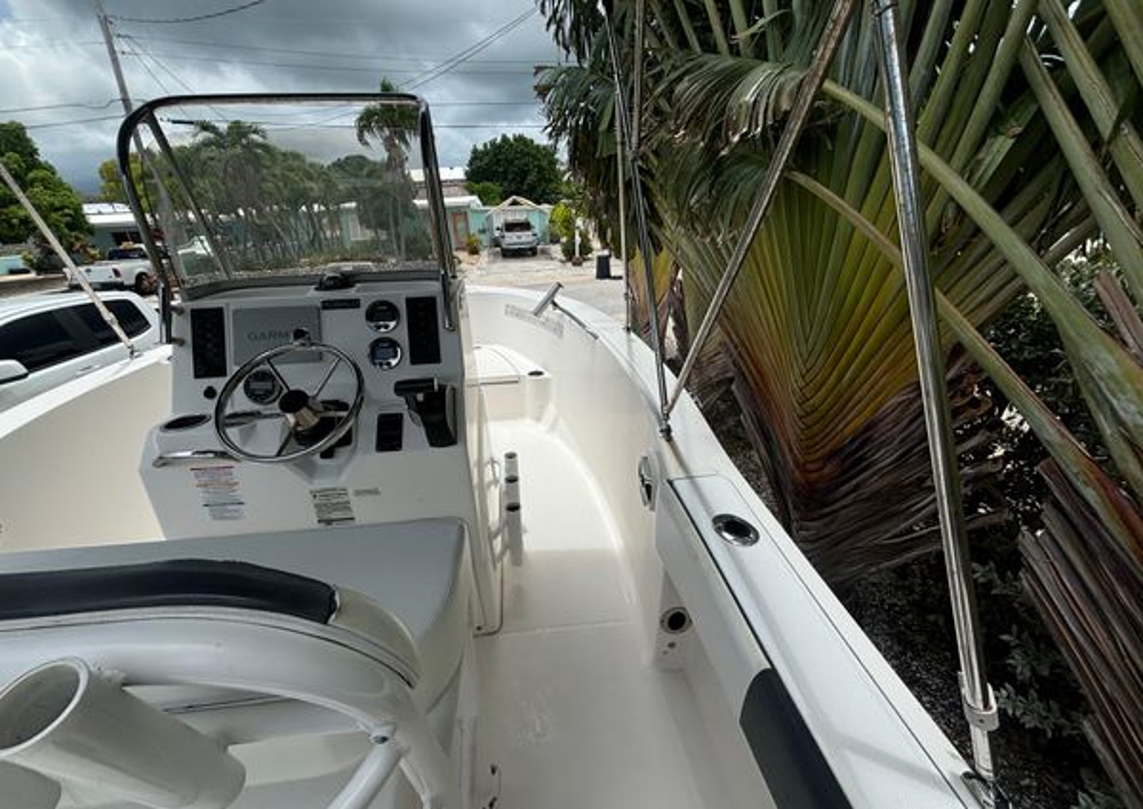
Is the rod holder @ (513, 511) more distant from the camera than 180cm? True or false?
False.
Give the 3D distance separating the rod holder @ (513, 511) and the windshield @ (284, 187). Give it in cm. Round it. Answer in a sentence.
The distance of the rod holder @ (513, 511) from the windshield @ (284, 187) is about 90cm.
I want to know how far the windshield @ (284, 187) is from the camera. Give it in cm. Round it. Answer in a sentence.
The photo places the windshield @ (284, 187) at a depth of 134cm.
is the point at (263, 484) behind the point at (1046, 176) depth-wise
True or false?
True.
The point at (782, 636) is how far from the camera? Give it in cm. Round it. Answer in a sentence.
The distance from the camera to the point at (782, 636) is 72cm.
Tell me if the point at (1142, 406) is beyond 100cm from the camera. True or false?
False.
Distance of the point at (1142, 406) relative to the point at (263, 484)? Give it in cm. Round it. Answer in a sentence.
A straight line from the point at (263, 484) to the point at (1142, 406) would be 124cm long.
